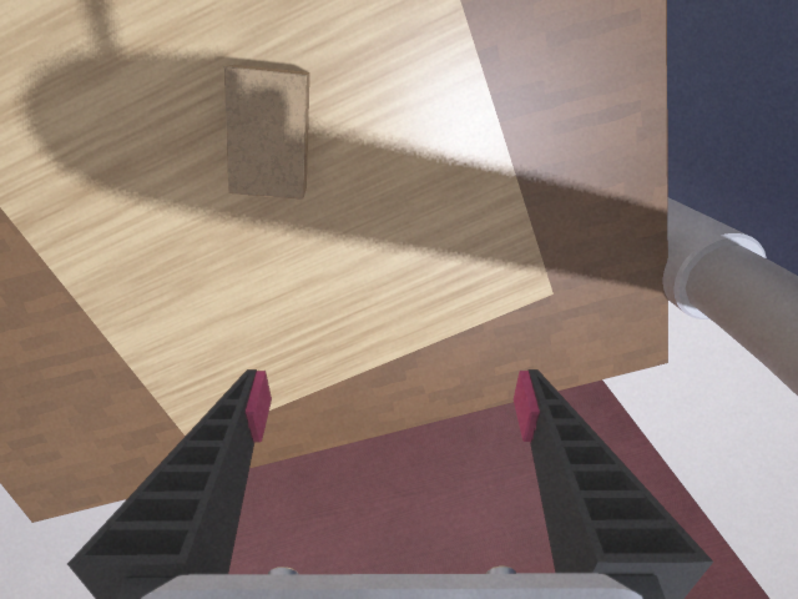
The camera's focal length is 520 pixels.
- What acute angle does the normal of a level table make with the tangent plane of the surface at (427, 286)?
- Approximately 90°
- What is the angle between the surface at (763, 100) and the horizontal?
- Approximately 90°
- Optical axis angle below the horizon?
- Approximately 64°
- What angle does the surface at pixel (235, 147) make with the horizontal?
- Approximately 1°
